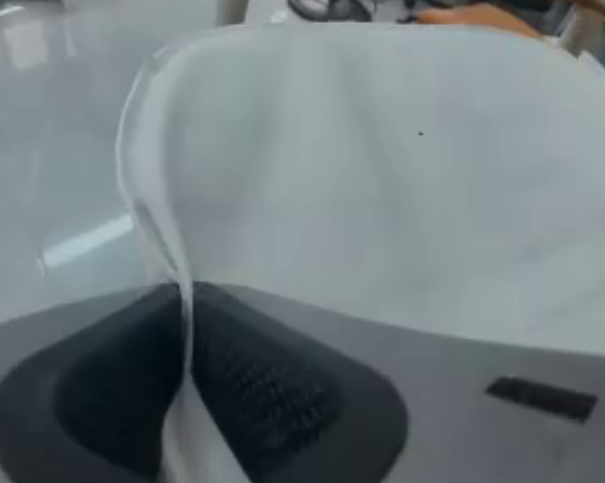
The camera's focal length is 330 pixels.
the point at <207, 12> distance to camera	1.211m
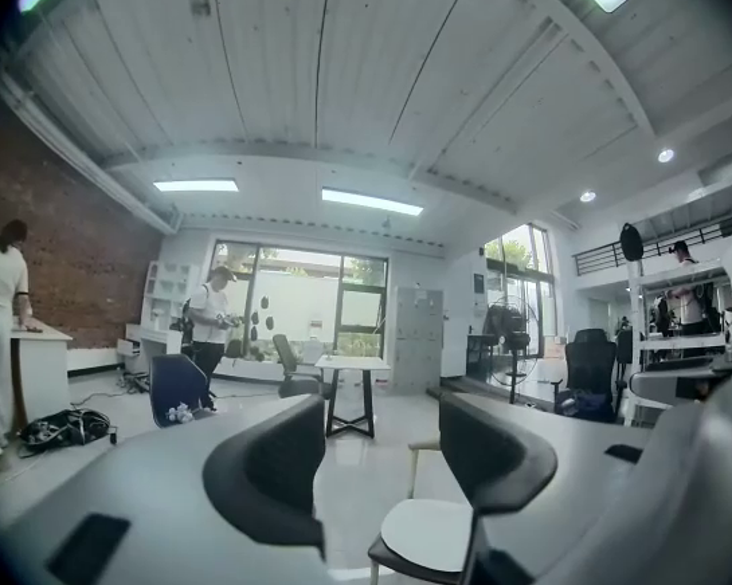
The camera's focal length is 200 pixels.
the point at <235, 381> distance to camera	3.437m
